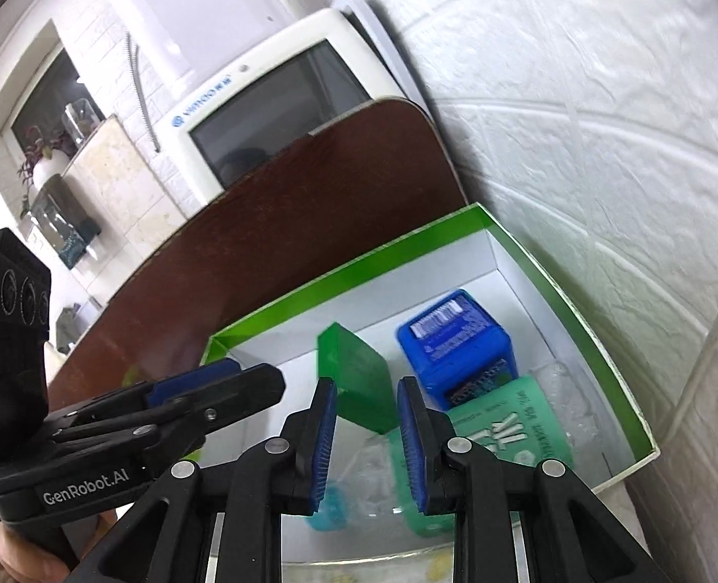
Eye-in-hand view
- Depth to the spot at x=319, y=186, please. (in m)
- About 0.244m.
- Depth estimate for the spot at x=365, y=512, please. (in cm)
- The depth is 12.6cm.
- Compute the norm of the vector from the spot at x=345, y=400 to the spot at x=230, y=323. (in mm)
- I'd say 172mm.
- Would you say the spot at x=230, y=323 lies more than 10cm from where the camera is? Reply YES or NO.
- YES
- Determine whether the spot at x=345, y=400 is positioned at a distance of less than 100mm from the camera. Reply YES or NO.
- NO
